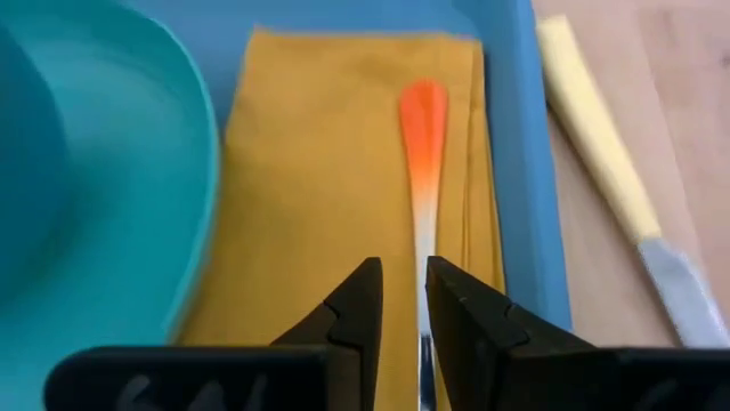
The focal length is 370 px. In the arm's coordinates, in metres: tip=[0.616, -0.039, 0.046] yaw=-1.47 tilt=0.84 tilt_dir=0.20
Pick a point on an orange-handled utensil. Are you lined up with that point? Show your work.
Orange-handled utensil: at (422, 136)
Going straight down, the gripper lands at: (404, 292)
Gap right in the image ≈ 0.012 m
Gap up in the image ≈ 0.064 m
Image right, in the arm's axes = (cos(yaw), sin(yaw)) = (cos(-1.47), sin(-1.47)) = (0.101, -0.995)
Image up, in the arm's axes = (-sin(yaw), cos(yaw)) = (0.995, 0.101)
Move = gap right × image right + gap up × image up = 0.012 × (0.101, -0.995) + 0.064 × (0.995, 0.101) = (0.065, -0.005) m
New position = tip + move = (0.616, -0.039) + (0.065, -0.005) = (0.681, -0.044) m
Length of the move = √(0.065² + (-0.005)²) = 0.065 m
Lined up (within 0.02 m)? 0.065 ≥ 0.02, so no
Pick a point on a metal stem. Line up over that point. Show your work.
Metal stem: at (424, 247)
Going straight down, the gripper lands at: (404, 292)
Gap right in the image ≈ 0.009 m
Gap up in the image ≈ 0.016 m
Image right, in the arm's axes = (cos(yaw), sin(yaw)) = (cos(-1.47), sin(-1.47)) = (0.101, -0.995)
Image up, in the arm's axes = (-sin(yaw), cos(yaw)) = (0.995, 0.101)
Move = gap right × image right + gap up × image up = 0.009 × (0.101, -0.995) + 0.016 × (0.995, 0.101) = (0.017, -0.007) m
New position = tip + move = (0.616, -0.039) + (0.017, -0.007) = (0.633, -0.046) m
Length of the move = √(0.017² + (-0.007)²) = 0.018 m
Lined up before moving (within 0.02 m)? 0.018 < 0.02, so yes
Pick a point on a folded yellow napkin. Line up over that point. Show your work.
Folded yellow napkin: at (331, 160)
Going straight down, the gripper lands at: (404, 292)
Gap right in the image ≈ -0.028 m
Gap up in the image ≈ 0.057 m
Image right, in the arm's axes = (cos(yaw), sin(yaw)) = (cos(-1.47), sin(-1.47)) = (0.101, -0.995)
Image up, in the arm's axes = (-sin(yaw), cos(yaw)) = (0.995, 0.101)
Move = gap right × image right + gap up × image up = -0.028 × (0.101, -0.995) + 0.057 × (0.995, 0.101) = (0.054, 0.034) m
New position = tip + move = (0.616, -0.039) + (0.054, 0.034) = (0.670, -0.005) m
Length of the move = √(0.054² + 0.034²) = 0.064 m
Lined up before moving (within 0.02 m)? 0.064 ≥ 0.02, so no
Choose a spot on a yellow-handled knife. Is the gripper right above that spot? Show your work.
Yellow-handled knife: at (599, 148)
Going straight down, the gripper lands at: (404, 292)
Gap right in the image ≈ 0.083 m
Gap up in the image ≈ 0.057 m
Image right, in the arm's axes = (cos(yaw), sin(yaw)) = (cos(-1.47), sin(-1.47)) = (0.101, -0.995)
Image up, in the arm's axes = (-sin(yaw), cos(yaw)) = (0.995, 0.101)
Move = gap right × image right + gap up × image up = 0.083 × (0.101, -0.995) + 0.057 × (0.995, 0.101) = (0.065, -0.077) m
New position = tip + move = (0.616, -0.039) + (0.065, -0.077) = (0.681, -0.116) m
Length of the move = √(0.065² + (-0.077)²) = 0.101 m
Lined up (within 0.02 m)? 0.101 ≥ 0.02, so no
